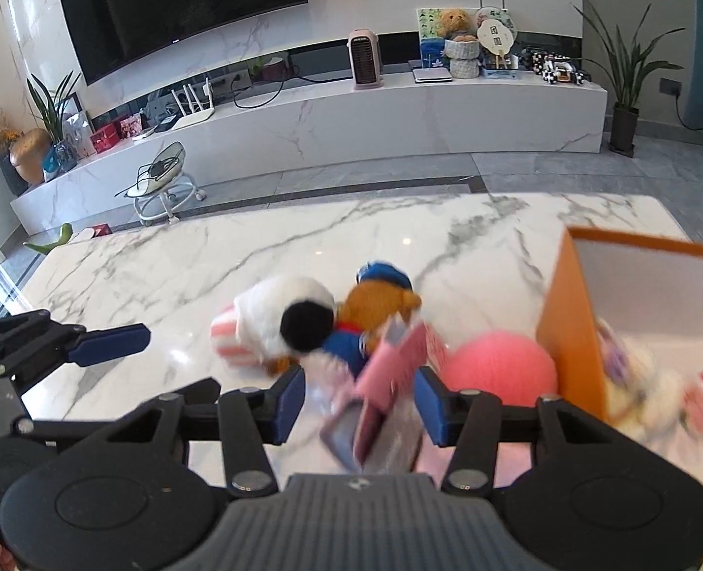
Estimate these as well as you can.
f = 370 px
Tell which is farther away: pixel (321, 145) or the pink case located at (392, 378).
Pixel (321, 145)
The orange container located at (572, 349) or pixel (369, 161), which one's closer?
The orange container located at (572, 349)
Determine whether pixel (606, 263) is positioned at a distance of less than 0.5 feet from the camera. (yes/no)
No
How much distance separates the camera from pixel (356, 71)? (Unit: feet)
Around 4.0 feet
